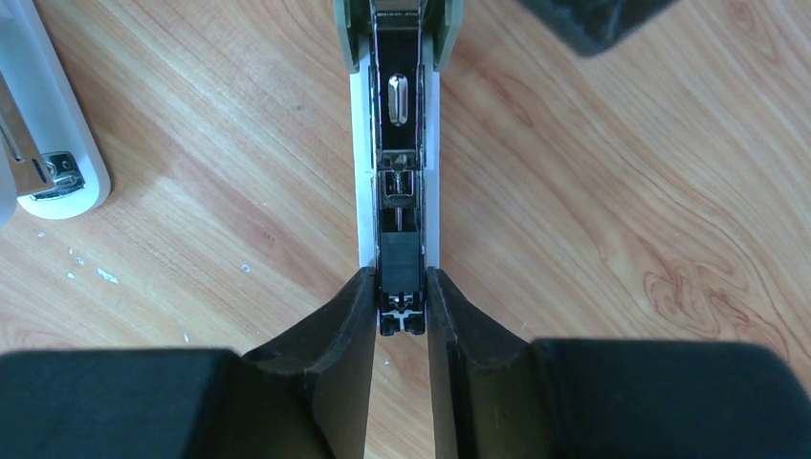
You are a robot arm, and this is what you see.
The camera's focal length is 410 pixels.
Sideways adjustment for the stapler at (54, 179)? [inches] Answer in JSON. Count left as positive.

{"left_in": 4.4}

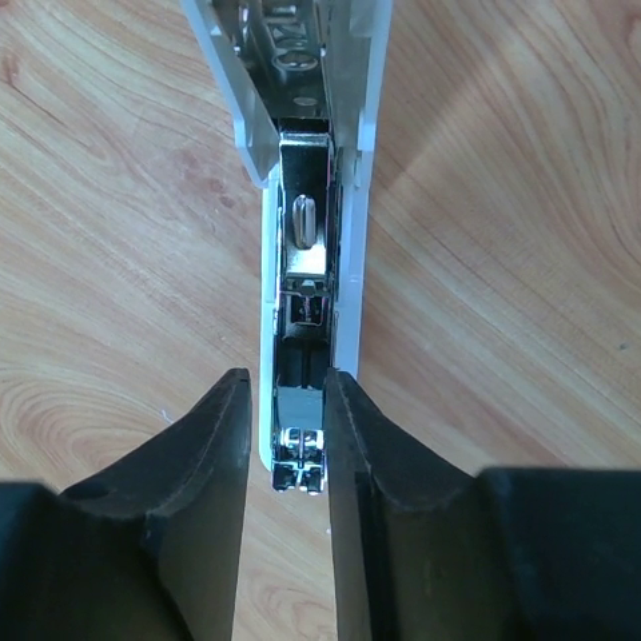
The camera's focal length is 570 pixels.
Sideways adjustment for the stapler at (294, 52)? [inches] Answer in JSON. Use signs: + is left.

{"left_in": -0.3}

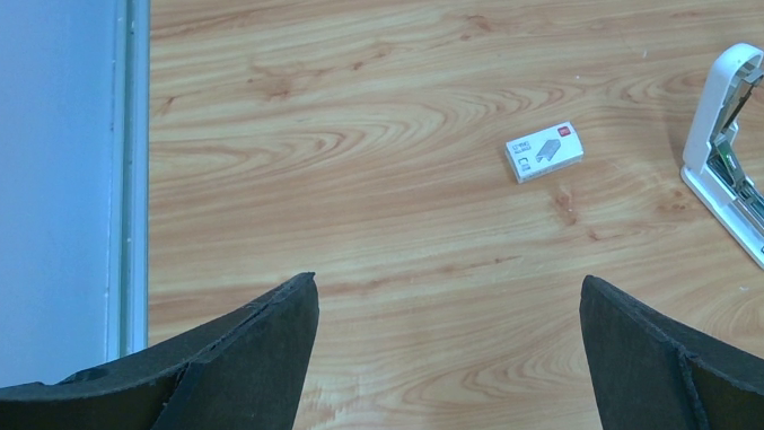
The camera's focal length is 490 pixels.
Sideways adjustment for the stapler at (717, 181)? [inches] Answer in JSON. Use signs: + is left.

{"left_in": -7.7}

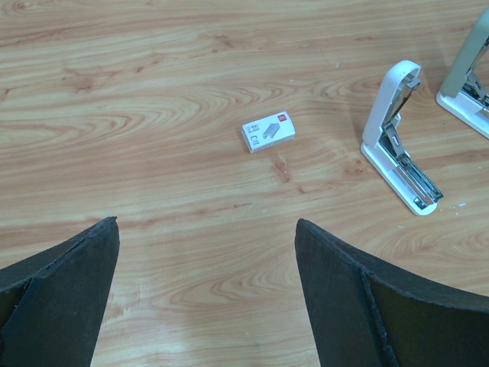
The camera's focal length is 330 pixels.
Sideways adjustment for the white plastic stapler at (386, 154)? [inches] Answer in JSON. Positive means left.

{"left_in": -7.6}

